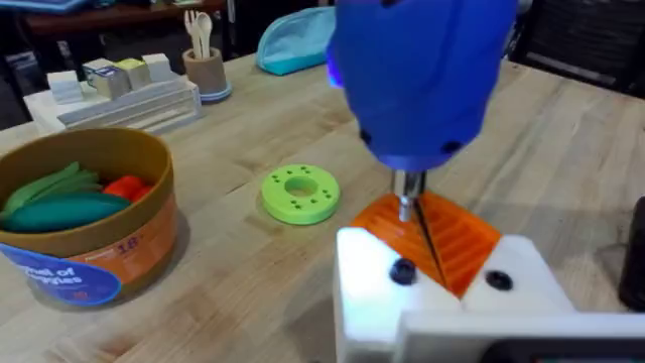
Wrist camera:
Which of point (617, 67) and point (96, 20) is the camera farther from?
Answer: Point (617, 67) is further.
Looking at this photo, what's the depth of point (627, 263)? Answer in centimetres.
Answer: The camera is 37.3 cm from point (627, 263).
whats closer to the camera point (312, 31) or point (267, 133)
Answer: It's point (267, 133).
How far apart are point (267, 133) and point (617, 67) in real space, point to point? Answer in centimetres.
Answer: approx 162.6 cm
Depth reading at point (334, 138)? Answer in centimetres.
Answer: The camera is 53.6 cm from point (334, 138).
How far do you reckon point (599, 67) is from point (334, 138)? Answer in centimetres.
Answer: Best guess: 154.9 cm.
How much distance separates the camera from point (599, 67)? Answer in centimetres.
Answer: 151.0 cm or so.
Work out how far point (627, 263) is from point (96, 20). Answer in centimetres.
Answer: Estimated: 149.3 cm.
